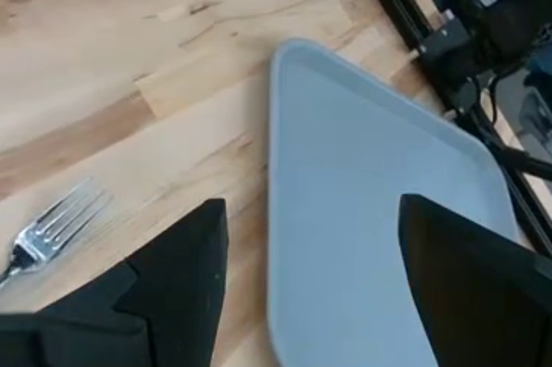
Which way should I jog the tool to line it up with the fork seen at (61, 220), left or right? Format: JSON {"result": "left"}
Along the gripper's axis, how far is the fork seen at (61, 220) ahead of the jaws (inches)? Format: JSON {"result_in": 7.2}
